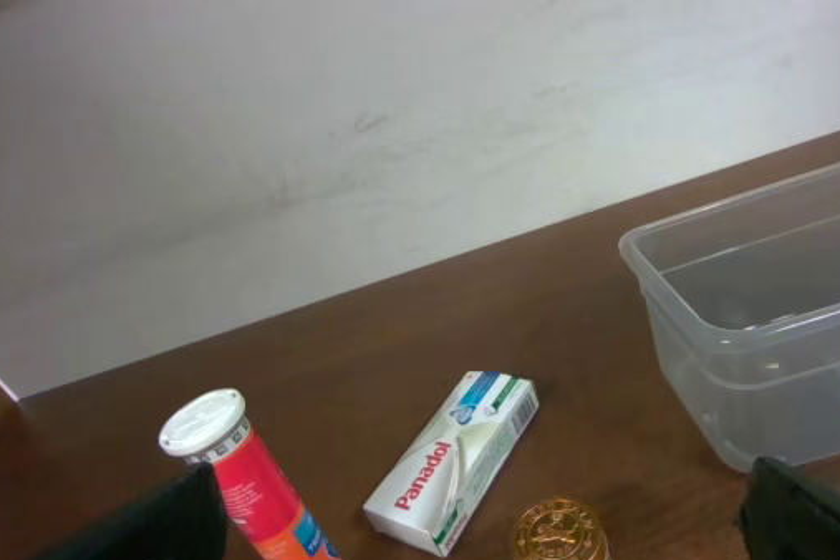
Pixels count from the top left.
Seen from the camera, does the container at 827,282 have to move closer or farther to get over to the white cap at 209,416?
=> Closer
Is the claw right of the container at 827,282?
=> No
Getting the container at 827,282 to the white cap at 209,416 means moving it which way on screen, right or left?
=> Left
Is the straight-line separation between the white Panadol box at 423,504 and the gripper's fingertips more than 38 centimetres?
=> No
